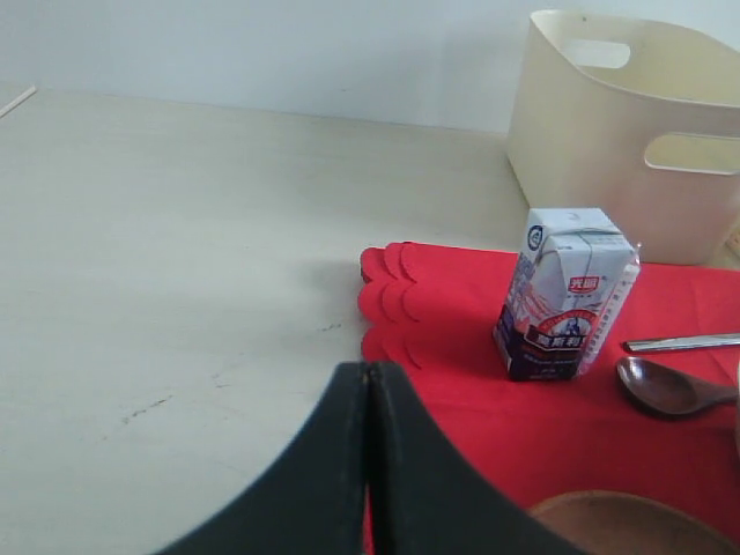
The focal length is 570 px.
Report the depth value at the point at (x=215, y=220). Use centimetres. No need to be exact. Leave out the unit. 48
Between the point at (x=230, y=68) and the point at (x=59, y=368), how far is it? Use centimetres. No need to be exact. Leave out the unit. 42
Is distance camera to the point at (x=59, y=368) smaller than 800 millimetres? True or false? true
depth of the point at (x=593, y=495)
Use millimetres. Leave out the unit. 283
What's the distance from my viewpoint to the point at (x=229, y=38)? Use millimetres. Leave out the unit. 632
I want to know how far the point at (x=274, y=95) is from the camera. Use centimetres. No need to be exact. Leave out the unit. 67
